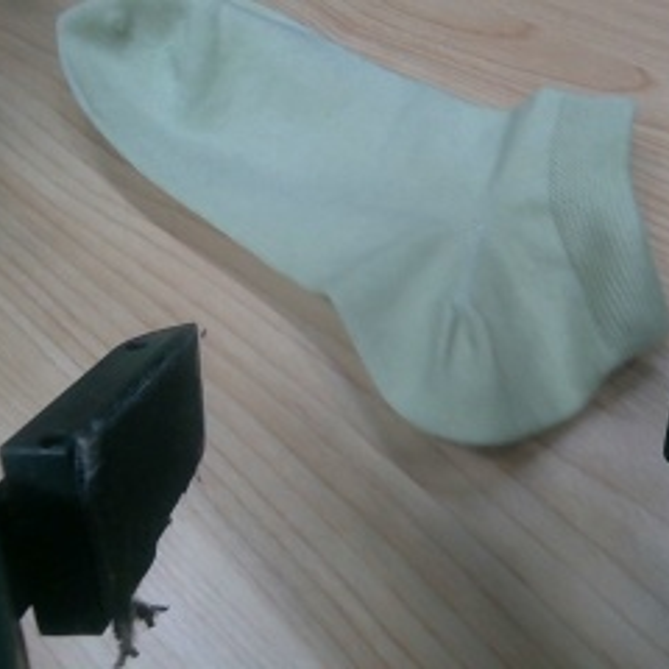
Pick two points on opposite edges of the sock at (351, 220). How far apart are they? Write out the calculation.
Actual span ≈ 14.5 cm
Opposite edges: (135, 165), (661, 301)
Span in pixels = √((661 − 135)² + (301 − 165)²) = 543 px
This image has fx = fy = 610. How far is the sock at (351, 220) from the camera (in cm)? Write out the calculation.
Depth = focal length × actual span / span in pixels = 610 × 14.5 / 543 = 16.3 cm
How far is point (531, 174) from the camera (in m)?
0.150
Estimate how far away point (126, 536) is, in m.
0.071
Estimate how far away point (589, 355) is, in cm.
13.8
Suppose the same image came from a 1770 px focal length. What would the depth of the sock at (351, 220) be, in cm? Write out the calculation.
Depth = focal length × actual span / span in pixels = 1770 × 14.5 / 543 = 47.3 cm
